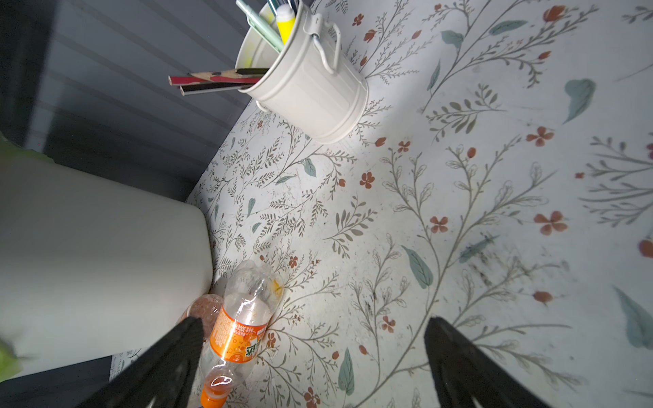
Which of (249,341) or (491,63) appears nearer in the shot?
(491,63)

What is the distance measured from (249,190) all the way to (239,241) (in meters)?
0.08

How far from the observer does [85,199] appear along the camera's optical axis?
30.7 cm

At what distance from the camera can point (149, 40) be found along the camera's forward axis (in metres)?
0.37

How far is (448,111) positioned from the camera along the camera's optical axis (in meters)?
0.20

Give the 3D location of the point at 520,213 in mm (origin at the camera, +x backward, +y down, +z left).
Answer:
(-151, 9, -136)

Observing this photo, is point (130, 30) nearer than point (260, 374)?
No

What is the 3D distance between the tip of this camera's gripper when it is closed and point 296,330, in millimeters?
180

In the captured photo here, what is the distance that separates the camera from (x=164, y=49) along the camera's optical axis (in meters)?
0.39

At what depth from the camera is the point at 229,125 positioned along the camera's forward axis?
1.709 feet

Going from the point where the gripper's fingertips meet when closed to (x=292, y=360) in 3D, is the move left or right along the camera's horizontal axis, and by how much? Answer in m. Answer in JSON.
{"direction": "left", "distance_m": 0.022}

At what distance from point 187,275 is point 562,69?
45.6 centimetres

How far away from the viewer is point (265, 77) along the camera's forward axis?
19.1cm

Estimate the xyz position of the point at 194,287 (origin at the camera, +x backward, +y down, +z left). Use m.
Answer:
(-0.359, 0.130, 0.189)

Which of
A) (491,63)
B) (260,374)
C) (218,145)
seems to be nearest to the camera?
(491,63)

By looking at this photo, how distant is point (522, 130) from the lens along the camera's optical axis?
160 mm

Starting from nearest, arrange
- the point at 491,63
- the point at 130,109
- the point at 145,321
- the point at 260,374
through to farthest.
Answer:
the point at 491,63 < the point at 260,374 < the point at 145,321 < the point at 130,109

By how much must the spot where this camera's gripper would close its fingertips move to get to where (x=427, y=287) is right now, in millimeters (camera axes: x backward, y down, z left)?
(-83, 13, -89)

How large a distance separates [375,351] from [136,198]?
1.307 ft

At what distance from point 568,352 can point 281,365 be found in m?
0.24

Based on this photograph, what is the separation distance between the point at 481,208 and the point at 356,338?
144 millimetres

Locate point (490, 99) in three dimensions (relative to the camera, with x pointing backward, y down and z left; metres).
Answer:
(-0.178, -0.073, -0.137)

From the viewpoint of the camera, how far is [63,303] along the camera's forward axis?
25.3 centimetres

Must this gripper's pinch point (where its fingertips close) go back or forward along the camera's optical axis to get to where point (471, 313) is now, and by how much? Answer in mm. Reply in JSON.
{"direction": "forward", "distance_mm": 62}

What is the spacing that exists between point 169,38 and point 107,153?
0.25 m

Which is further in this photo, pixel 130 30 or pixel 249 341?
pixel 130 30

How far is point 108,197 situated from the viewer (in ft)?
1.09
